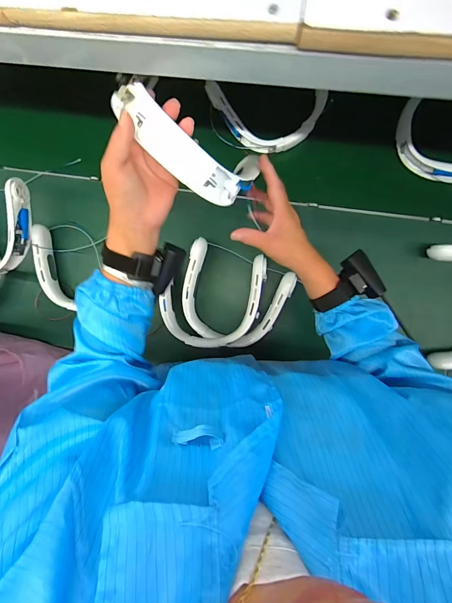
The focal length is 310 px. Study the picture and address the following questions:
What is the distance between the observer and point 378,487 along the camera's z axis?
0.751 ft

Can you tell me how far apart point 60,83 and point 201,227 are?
122.5 centimetres

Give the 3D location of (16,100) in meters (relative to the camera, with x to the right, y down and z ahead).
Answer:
(-0.890, -0.853, 1.332)

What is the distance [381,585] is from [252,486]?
8.4cm

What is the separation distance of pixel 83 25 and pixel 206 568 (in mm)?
372

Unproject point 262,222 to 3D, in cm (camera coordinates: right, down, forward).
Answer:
(6.0, -12.9, 50.8)

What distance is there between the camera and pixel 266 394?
1.048 ft

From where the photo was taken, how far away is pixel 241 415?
11.10 inches

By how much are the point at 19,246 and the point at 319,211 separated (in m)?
0.67

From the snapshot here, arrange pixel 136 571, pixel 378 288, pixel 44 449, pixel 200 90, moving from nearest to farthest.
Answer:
pixel 136 571 < pixel 44 449 < pixel 378 288 < pixel 200 90

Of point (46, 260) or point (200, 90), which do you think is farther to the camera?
point (46, 260)

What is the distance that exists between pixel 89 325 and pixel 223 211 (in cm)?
40.4

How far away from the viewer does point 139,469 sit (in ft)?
0.75

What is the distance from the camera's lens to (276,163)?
2.636ft

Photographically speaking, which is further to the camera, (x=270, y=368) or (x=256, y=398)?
(x=270, y=368)

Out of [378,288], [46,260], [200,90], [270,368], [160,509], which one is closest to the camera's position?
[160,509]

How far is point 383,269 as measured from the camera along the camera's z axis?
722mm

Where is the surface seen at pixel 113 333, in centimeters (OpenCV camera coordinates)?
(-14.5, 4.1, 40.2)

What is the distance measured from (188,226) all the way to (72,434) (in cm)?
53.5

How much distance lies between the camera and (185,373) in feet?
1.19

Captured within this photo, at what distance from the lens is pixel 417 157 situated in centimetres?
66.2

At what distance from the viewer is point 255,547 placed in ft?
0.62

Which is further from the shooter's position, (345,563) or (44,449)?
(44,449)
